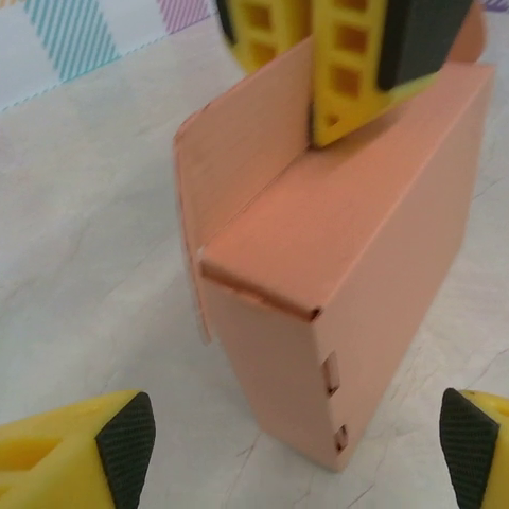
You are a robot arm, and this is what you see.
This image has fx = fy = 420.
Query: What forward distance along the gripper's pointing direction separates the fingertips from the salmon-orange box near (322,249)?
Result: Estimated 27 mm.
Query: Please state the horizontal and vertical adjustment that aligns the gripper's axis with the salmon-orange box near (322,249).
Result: Move the gripper 6 mm right and 28 mm up.
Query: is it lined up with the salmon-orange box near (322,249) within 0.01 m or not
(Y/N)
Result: N.
